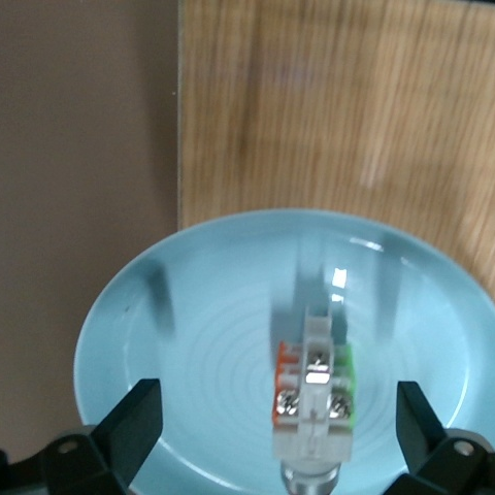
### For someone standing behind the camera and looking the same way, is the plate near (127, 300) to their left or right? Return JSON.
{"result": "left"}

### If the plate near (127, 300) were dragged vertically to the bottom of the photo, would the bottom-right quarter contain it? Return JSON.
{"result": "no"}

